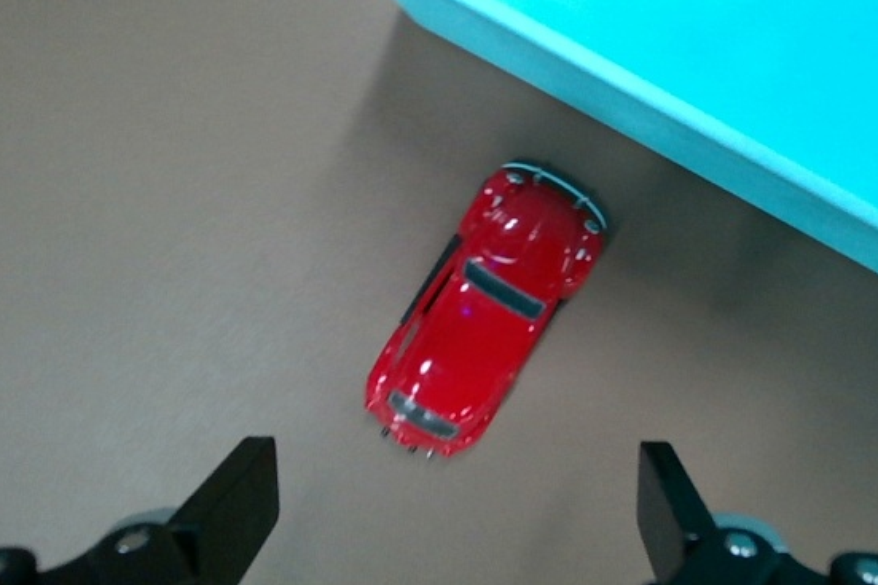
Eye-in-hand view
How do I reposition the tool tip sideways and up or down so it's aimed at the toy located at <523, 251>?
1.8 centimeters right / 4.7 centimeters up
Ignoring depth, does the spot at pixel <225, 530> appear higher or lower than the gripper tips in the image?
lower
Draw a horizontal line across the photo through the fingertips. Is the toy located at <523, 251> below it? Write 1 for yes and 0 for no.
0
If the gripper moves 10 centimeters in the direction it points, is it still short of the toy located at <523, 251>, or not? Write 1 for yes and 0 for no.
0
